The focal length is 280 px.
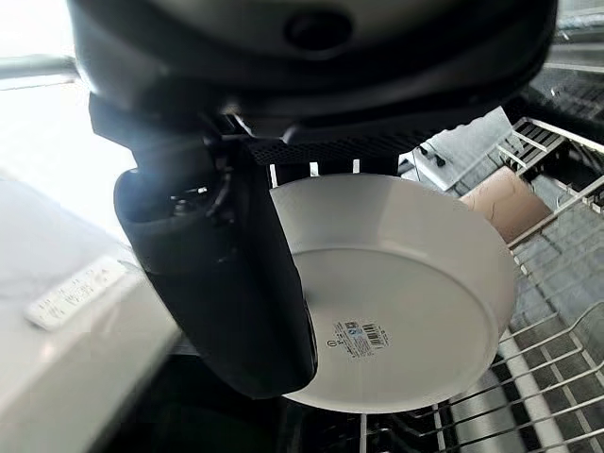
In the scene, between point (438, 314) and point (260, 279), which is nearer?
point (260, 279)

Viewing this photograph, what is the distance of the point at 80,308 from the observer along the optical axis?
2.026ft

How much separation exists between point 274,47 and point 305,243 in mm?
66

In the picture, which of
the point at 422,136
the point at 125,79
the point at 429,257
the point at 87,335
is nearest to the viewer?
the point at 125,79

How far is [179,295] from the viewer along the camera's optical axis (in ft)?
0.20

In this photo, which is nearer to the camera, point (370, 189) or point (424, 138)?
point (424, 138)

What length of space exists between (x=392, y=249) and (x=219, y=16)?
3.08 inches

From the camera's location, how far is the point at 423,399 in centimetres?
16.7

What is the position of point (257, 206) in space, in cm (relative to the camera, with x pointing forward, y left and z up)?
(6.0, 0.9, 0.6)

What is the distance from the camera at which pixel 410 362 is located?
5.52 inches

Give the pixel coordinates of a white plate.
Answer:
(407,293)

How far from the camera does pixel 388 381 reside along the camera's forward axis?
15.7 centimetres

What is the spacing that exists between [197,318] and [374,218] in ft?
0.21

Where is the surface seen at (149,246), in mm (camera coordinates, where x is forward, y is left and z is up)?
(55, 29, -2)

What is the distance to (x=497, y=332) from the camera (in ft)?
0.39

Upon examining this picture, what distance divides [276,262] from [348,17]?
4.6 centimetres

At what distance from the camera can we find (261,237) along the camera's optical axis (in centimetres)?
6.1

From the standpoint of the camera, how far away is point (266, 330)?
68 millimetres
